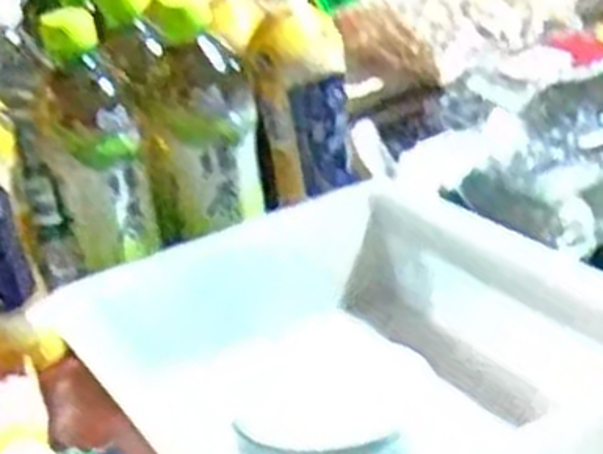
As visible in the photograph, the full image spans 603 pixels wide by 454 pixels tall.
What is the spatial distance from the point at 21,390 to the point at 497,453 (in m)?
0.264

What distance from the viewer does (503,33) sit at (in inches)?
34.84

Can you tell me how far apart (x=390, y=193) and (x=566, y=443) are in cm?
32.4

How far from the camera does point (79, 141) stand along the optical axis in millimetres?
762

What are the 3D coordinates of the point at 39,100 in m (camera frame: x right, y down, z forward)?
(-0.165, -0.079, 0.782)

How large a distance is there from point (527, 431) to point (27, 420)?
27.2cm

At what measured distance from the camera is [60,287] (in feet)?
2.614

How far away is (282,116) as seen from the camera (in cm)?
81.4

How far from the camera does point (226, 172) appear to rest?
2.624 feet

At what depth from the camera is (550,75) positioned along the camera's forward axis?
791 millimetres

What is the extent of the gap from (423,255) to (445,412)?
0.829 ft

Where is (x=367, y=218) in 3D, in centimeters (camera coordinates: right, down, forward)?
(4.6, -0.6, 84.1)

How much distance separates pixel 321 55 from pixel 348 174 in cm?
9.3

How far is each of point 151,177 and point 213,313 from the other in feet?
0.334

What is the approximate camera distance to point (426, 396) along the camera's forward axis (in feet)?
1.831

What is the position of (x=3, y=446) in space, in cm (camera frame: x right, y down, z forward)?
(-15.5, 11.5, 64.0)

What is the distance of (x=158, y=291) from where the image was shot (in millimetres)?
816

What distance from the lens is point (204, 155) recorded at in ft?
2.623
